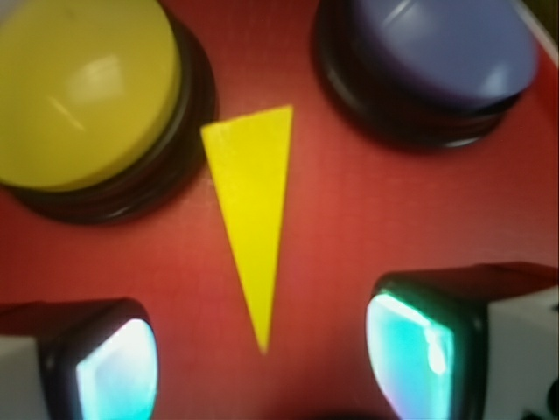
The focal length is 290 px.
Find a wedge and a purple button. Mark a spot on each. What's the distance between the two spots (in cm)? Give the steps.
Wedge: at (252, 211), depth ≈ 7.9 cm
Purple button: at (447, 52), depth ≈ 8.3 cm
Offset across the image ≈ 7.7 cm
Depth offset = 8.3 − 7.9 = 0.4 cm
Total distance = √(offset across the image² + depth offset²) = √(7.7² + 0.4²) = 7.7 cm
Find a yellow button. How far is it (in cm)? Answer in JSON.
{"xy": [82, 92], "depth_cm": 7.3}
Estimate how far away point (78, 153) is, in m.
0.07
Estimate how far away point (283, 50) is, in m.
0.11
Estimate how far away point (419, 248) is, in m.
0.11
